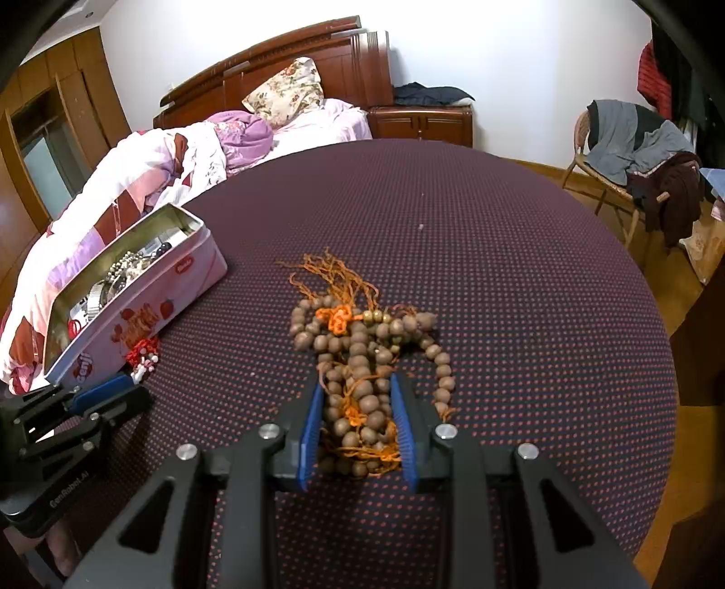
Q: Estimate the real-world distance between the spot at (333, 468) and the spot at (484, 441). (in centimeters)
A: 6.9 centimeters
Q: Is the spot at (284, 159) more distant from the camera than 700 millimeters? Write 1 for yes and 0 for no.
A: 0
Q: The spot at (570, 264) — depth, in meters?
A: 0.158 meters
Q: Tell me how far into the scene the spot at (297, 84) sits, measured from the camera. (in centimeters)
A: 110.8 centimeters
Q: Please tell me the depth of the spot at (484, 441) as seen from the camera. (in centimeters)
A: 10.6 centimeters
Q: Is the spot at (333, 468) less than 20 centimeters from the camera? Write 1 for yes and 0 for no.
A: 1
